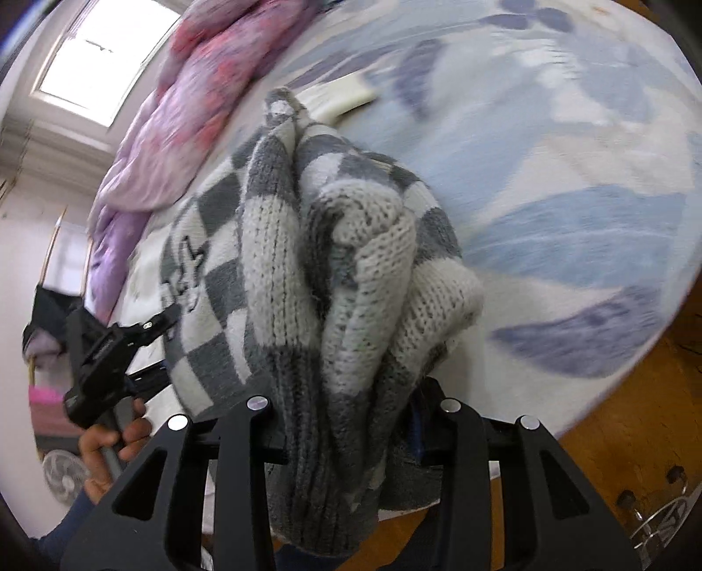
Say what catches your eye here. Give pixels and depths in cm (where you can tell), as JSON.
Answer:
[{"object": "sweater", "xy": [342, 245]}, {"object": "window", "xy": [96, 57]}, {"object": "bedsheet", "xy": [548, 175], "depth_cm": 17.3}]

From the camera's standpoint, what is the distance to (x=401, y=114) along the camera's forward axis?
0.851ft

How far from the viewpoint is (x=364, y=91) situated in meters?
0.284

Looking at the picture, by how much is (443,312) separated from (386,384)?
0.024 m

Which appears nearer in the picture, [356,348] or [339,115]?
[356,348]

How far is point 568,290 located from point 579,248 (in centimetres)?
3.6

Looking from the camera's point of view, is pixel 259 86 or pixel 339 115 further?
pixel 259 86

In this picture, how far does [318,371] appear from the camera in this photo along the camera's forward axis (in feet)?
0.217

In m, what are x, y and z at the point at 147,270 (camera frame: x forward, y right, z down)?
(0.520, -0.488, -0.039)

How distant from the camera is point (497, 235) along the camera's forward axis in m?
0.194

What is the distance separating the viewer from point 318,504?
0.065m

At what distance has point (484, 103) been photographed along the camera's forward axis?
0.689 ft

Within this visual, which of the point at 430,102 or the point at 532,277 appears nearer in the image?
the point at 532,277

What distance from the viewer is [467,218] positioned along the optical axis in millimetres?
210

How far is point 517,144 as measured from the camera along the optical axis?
7.47 inches

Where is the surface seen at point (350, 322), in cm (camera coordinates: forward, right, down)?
(6.1, 0.0, 0.8)

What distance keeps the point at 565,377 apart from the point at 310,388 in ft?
0.619

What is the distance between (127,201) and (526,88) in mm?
1004
